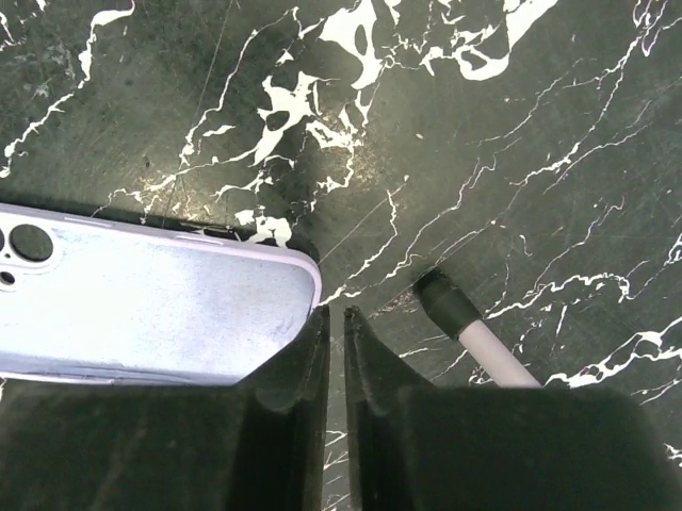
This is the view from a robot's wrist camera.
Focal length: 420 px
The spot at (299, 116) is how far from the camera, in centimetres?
16.2 centimetres
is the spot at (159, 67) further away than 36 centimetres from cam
nope
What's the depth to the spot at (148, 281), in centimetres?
17.9 centimetres
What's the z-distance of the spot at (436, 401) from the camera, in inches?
1.3 inches
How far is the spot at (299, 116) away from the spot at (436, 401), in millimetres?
147 millimetres
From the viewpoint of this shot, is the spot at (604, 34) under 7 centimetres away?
nope
